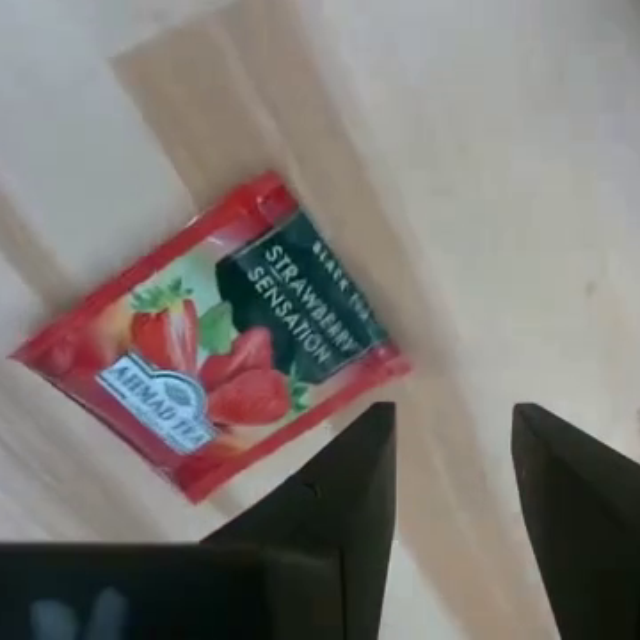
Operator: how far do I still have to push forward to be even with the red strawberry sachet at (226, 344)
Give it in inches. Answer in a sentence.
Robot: The approach-axis offset between the TCP and the red strawberry sachet at (226, 344) is 1.6 inches.
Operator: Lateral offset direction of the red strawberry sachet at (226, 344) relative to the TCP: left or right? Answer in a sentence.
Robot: The red strawberry sachet at (226, 344) lies to the gripper's left.
